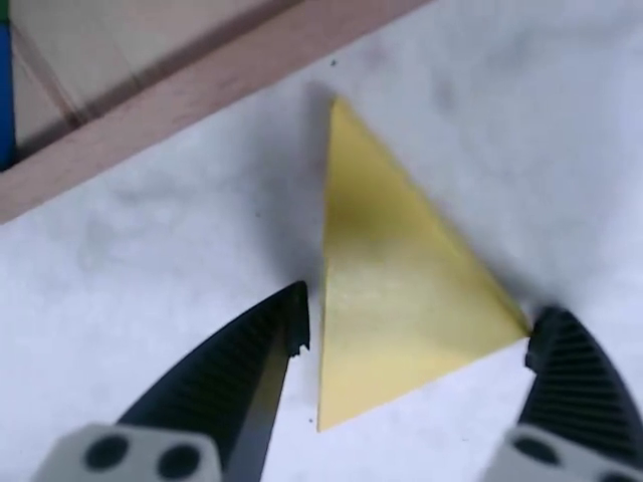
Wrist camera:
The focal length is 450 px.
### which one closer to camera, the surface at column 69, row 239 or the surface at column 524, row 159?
surface at column 524, row 159

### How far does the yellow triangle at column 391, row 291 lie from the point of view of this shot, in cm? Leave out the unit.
12.9

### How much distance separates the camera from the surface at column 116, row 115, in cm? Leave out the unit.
11.4

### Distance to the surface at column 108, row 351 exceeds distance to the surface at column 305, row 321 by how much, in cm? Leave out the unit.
2.6

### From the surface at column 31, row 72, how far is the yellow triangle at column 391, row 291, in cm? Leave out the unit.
10.9

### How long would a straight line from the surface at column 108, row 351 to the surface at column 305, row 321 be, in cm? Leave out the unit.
7.5

